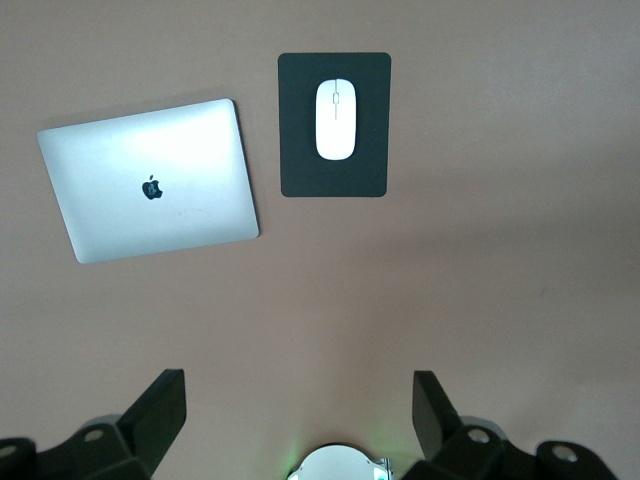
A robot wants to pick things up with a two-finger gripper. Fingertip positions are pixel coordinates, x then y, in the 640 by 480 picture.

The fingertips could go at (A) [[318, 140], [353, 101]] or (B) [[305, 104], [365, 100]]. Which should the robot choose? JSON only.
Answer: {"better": "B", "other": "too_narrow"}

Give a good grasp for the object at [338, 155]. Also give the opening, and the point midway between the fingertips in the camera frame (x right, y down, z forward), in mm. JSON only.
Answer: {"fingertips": [[309, 120], [361, 121]], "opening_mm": 77, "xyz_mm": [19, -183, 576]}

